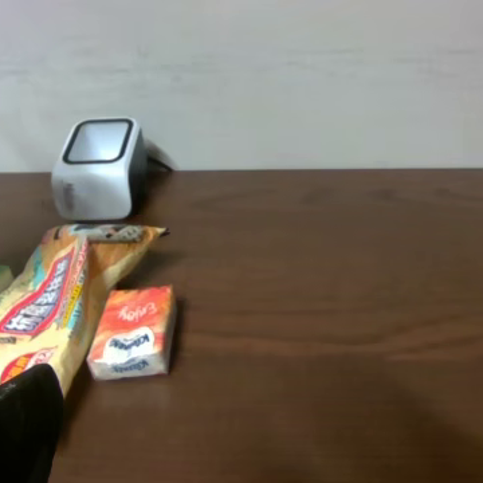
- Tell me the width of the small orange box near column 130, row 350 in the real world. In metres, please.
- roughly 0.052 metres
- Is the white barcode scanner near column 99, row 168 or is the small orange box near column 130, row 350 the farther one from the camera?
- the white barcode scanner
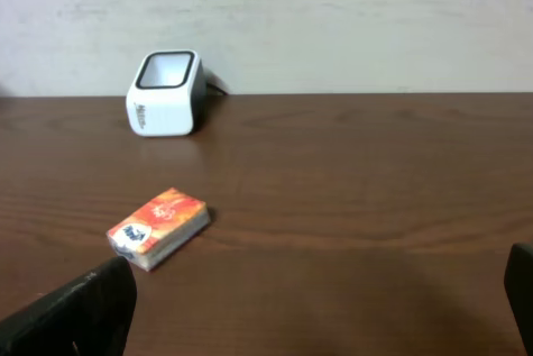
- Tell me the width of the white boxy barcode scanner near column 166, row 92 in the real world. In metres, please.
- roughly 0.105 metres
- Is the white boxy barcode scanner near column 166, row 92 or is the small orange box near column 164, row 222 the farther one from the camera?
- the white boxy barcode scanner
